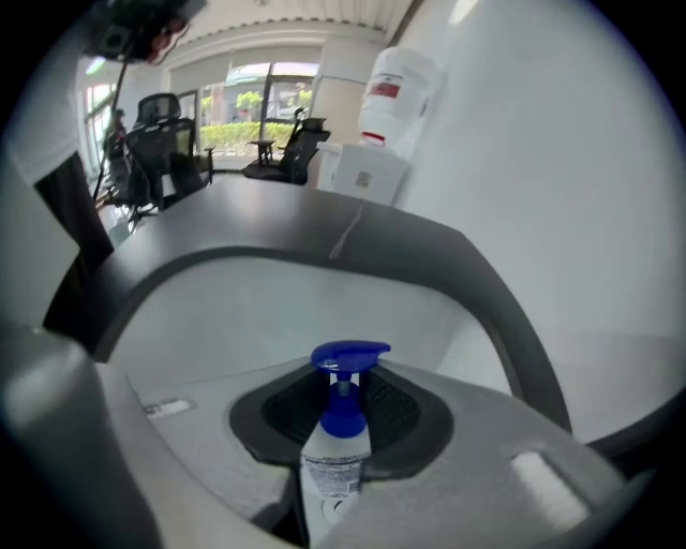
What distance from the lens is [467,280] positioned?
0.157m

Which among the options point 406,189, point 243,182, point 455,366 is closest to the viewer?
point 455,366

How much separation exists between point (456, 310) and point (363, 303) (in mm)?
99

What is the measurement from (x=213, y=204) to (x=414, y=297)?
24.5cm

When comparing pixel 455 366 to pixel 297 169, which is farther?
pixel 297 169

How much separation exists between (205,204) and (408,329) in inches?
10.61

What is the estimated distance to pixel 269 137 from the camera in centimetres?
246.9

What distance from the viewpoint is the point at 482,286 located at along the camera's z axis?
0.156m

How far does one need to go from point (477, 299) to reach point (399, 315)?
8.9 cm

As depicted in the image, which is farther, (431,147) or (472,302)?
(431,147)

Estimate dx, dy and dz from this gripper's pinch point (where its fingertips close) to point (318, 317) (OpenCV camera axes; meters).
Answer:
(-0.015, -0.016, 0.030)

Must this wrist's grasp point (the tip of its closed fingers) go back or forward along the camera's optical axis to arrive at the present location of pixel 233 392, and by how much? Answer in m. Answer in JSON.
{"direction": "back", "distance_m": 0.054}

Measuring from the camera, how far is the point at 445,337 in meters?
0.151

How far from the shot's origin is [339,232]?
0.160 meters

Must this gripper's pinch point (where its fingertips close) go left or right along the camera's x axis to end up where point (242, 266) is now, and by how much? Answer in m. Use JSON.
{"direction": "left", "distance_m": 0.072}

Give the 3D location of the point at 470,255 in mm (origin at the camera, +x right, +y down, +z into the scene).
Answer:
(187, -29, 205)

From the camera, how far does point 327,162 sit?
1179 millimetres

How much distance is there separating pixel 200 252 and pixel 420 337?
212 mm

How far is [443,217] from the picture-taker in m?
0.371

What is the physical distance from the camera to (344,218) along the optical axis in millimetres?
186

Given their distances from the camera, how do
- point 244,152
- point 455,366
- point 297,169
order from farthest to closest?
point 244,152 → point 297,169 → point 455,366

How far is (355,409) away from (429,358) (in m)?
0.108

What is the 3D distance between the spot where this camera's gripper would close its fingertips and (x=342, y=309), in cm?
4.0

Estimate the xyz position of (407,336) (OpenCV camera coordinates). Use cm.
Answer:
(6.3, 6.1, 15.0)

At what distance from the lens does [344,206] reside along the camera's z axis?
8.41 inches

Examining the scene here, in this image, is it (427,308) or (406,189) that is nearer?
(427,308)

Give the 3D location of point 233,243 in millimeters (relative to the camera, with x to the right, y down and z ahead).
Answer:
(-90, -25, 115)
